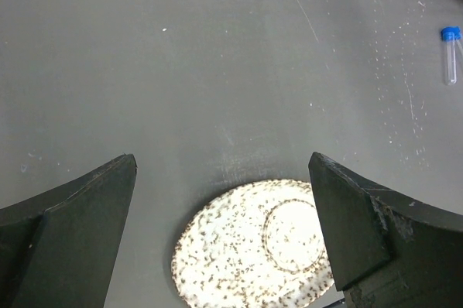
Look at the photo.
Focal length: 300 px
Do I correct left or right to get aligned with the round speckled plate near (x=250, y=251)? right
